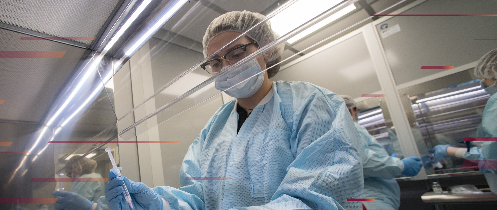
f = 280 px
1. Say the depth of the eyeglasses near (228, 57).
63 cm
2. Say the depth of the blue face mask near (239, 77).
67 cm
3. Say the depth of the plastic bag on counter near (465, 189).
130 cm
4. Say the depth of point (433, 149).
149 cm
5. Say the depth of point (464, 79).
137 cm
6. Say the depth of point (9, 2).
62 cm
